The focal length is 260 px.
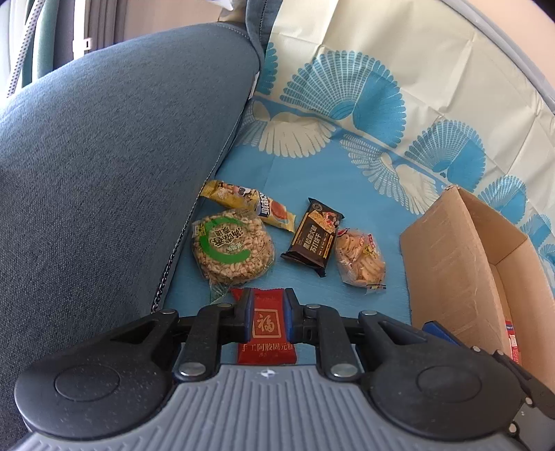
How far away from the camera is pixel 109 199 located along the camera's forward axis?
0.11 metres

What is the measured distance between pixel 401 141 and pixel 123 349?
571mm

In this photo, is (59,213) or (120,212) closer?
(59,213)

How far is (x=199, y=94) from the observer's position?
0.20 metres

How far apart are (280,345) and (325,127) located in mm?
402

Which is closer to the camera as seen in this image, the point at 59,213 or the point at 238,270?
the point at 59,213

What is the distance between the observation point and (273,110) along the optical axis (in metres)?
0.46

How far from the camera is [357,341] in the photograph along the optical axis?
88mm

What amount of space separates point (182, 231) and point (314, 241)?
0.484 ft

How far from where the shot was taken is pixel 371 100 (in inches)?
17.15

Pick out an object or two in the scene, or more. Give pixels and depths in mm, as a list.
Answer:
- blue-grey cushion (114, 167): 114 mm
- cardboard box (458, 250): 240 mm
- dark cracker pack (312, 236): 299 mm
- red packet (266, 333): 216 mm
- blue cloth (312, 167): 413 mm
- yellow bar (248, 203): 292 mm

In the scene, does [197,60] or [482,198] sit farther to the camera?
[482,198]

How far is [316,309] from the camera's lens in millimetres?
101

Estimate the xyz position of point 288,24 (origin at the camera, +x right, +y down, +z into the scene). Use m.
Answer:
(0.033, -0.381, 0.358)

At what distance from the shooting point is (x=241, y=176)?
35.8 cm

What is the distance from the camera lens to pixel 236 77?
284 millimetres

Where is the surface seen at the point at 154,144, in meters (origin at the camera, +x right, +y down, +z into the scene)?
(-0.073, -0.055, 0.144)

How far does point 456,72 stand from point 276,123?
1.400ft
